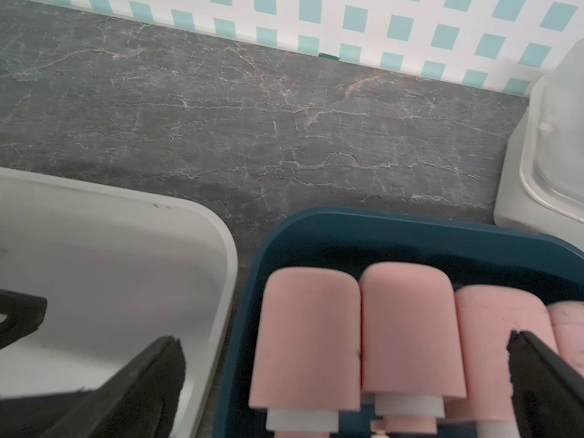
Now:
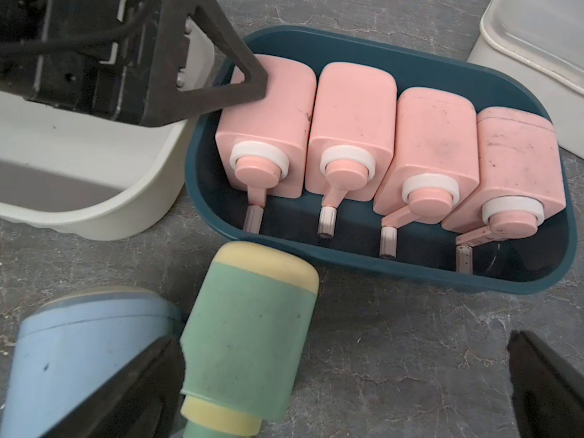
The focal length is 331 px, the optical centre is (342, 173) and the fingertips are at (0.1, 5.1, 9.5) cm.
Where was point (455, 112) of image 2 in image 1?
[527, 321]
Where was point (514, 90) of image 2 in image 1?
[577, 261]
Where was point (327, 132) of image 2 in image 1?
[387, 382]
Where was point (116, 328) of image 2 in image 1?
out of view
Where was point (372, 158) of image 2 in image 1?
[442, 402]
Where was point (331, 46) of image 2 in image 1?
[365, 224]
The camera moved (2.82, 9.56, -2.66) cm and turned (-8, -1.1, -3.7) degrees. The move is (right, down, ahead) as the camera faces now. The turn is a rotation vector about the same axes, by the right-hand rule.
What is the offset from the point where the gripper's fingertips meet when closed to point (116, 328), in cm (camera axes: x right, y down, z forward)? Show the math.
In image 1: out of view, so can't triangulate
Depth by eye ≈ 13.4 cm
Right of the camera ≈ -9.2 cm
Down from the camera ≈ 5.9 cm
From the fingertips = (right, down, depth) - fingertips = (-9.2, 5.9, 13.4) - (0.1, 5.1, 9.5) = (-9.3, 0.8, 3.9) cm
Between the fingers? no
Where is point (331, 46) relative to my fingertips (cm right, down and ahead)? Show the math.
In image 1: (365, 224)
Lens distortion: small, but non-square pixels can throw off triangulation
Depth by eye ≈ 26.4 cm
Right of the camera ≈ -0.8 cm
Down from the camera ≈ -9.5 cm
From the fingertips = (right, down, depth) - fingertips = (-0.8, -9.5, 26.4) - (0.1, 5.1, 9.5) = (-0.9, -14.6, 16.9) cm
Between the fingers? no
